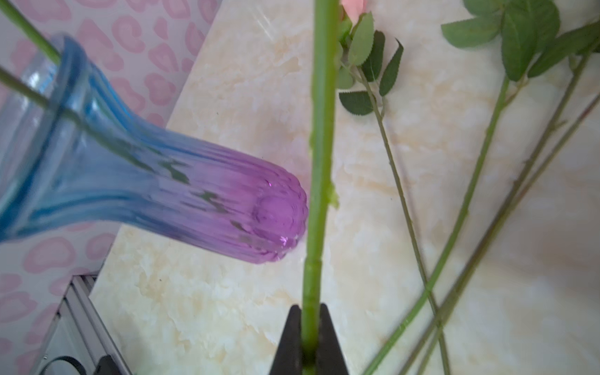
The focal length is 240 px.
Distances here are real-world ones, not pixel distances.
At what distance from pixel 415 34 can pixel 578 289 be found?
0.261m

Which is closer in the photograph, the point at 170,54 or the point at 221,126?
the point at 221,126

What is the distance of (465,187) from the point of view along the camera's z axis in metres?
0.203

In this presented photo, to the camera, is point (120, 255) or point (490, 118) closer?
point (490, 118)

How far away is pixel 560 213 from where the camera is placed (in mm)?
169

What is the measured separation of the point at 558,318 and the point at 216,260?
33.9cm

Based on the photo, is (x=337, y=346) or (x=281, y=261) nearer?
(x=337, y=346)

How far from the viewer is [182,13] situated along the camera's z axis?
0.532 metres

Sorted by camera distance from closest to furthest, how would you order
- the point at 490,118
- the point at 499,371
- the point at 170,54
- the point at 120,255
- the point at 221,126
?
the point at 499,371
the point at 490,118
the point at 221,126
the point at 120,255
the point at 170,54

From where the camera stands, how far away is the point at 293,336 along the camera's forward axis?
7.6 cm

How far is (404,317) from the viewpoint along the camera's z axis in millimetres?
203

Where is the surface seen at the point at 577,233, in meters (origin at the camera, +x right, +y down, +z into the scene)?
(0.200, 0.030, 0.162)

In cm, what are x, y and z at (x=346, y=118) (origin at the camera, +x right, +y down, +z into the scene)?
(5.7, -7.8, 28.1)

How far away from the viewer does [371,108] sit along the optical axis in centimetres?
26.1

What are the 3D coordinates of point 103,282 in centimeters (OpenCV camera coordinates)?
(-36.5, 16.6, 44.8)

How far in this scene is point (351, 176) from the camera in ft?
0.849

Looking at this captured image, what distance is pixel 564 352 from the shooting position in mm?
152

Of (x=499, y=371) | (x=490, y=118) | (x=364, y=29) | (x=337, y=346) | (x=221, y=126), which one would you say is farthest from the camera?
(x=221, y=126)

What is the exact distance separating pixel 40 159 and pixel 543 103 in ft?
1.052

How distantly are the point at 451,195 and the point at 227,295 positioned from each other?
0.275 m

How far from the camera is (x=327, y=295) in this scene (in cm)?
24.0

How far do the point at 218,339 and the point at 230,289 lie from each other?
2.20 inches

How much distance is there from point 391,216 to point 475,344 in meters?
0.109
